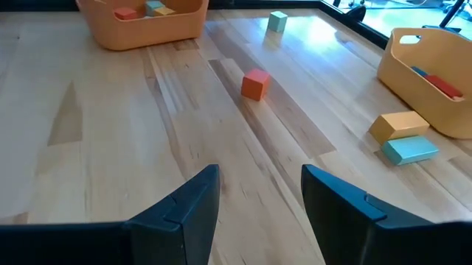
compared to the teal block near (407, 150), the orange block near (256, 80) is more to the left in this shot.
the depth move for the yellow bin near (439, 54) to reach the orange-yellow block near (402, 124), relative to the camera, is closer
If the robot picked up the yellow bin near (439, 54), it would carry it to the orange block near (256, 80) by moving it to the left in the frame.
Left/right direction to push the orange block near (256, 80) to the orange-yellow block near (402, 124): right.
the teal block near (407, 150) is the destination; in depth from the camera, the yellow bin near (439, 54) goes closer
